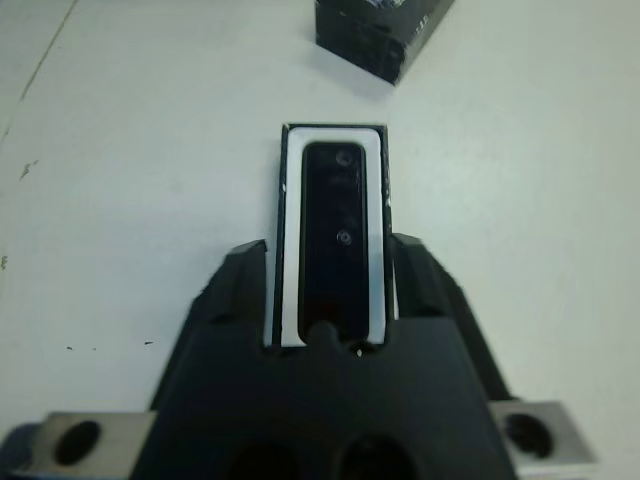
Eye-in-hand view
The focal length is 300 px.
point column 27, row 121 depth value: 154 mm
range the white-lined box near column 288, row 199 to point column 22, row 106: 165 mm
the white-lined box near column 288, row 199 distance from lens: 128 mm
